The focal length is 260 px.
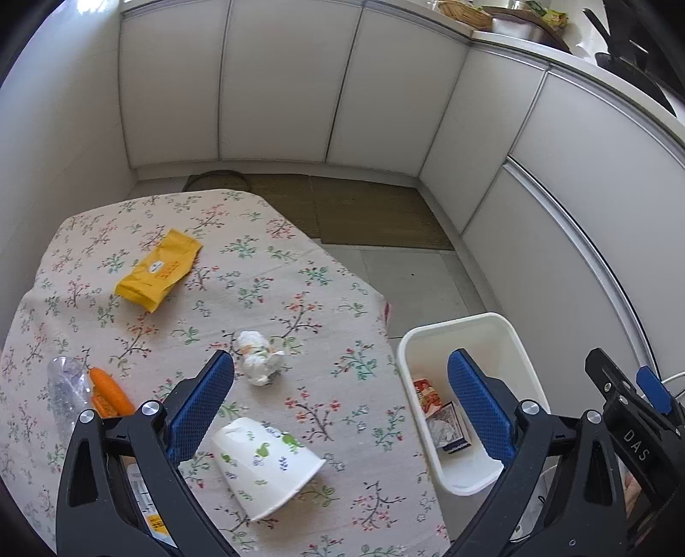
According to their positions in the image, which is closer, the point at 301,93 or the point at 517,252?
the point at 517,252

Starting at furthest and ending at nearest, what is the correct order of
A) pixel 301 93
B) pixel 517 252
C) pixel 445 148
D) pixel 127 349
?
pixel 445 148 > pixel 301 93 > pixel 517 252 > pixel 127 349

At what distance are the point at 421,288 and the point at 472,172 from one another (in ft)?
1.343

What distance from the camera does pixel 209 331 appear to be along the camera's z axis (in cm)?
26.1

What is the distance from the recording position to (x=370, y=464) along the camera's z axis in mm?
208

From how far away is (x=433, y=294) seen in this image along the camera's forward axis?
28.94 inches

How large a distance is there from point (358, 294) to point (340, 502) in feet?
0.818

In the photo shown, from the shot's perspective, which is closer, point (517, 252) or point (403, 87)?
point (517, 252)

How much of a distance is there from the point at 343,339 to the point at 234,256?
0.180 metres

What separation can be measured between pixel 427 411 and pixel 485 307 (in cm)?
45.8

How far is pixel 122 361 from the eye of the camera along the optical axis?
0.681 feet

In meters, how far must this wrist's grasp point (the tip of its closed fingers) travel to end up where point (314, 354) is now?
0.153

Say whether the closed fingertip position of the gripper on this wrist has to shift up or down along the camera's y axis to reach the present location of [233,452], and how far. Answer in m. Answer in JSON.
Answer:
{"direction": "down", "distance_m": 0.104}

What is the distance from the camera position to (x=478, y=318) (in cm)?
35.3

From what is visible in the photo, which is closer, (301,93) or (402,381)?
(402,381)

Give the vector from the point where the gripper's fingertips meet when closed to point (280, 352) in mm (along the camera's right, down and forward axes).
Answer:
(-57, 33, 104)

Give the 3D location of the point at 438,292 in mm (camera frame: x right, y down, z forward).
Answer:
(284, 38, 742)

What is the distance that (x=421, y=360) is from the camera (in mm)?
368

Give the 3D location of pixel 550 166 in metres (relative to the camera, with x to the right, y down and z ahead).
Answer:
(0.492, -0.267, 0.433)

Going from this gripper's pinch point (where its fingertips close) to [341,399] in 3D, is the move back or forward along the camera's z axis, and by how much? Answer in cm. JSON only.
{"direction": "forward", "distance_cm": 11.7}

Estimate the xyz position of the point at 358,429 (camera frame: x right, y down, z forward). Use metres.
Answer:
(0.017, 0.147, 0.231)

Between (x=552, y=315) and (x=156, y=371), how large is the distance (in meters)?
0.722

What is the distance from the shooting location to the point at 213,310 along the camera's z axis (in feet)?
0.908

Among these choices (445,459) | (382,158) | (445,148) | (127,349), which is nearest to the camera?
(127,349)

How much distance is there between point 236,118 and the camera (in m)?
0.713

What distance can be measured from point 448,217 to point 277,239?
2.330 ft

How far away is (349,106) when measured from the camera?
0.759 meters
